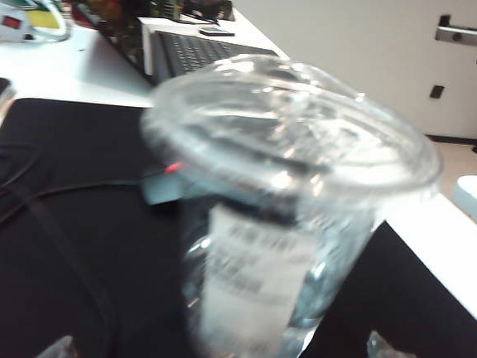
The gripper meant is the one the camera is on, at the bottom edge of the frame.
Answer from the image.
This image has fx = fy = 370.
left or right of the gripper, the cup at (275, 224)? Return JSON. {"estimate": "right"}
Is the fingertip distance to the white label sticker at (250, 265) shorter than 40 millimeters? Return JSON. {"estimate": true}
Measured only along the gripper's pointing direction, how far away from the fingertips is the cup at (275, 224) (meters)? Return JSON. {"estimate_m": 0.024}
